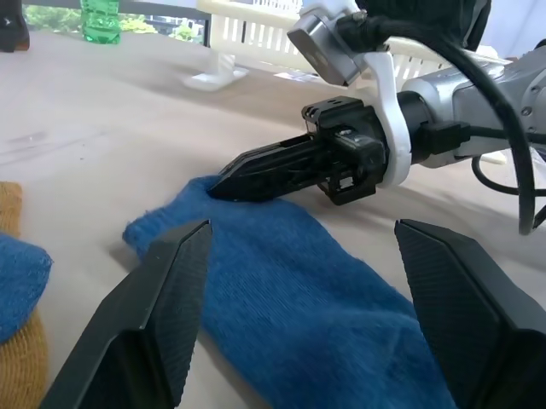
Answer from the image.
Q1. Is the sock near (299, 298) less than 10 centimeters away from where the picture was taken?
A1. nope

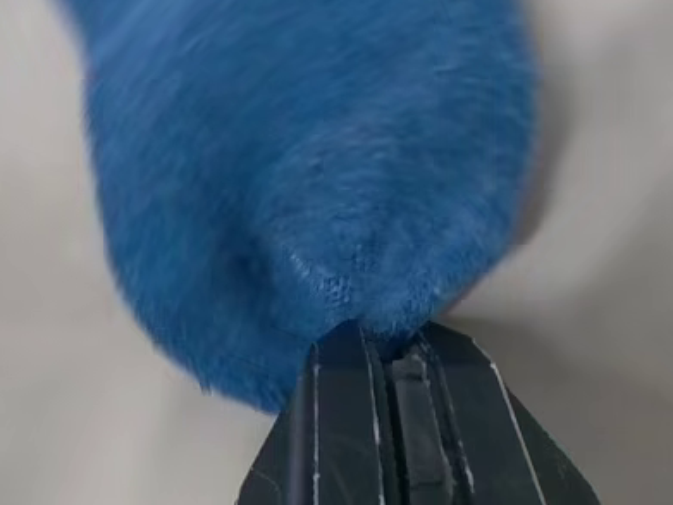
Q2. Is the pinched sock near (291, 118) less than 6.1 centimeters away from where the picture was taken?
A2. nope

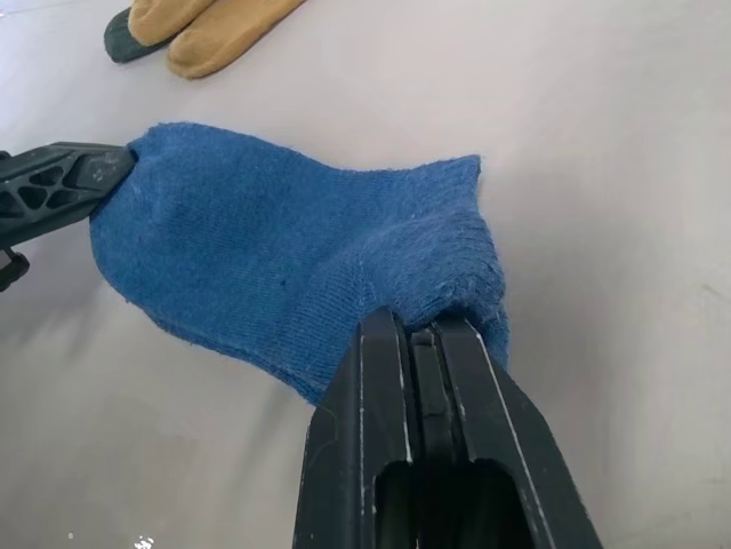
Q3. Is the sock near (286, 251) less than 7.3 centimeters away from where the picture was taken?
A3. nope

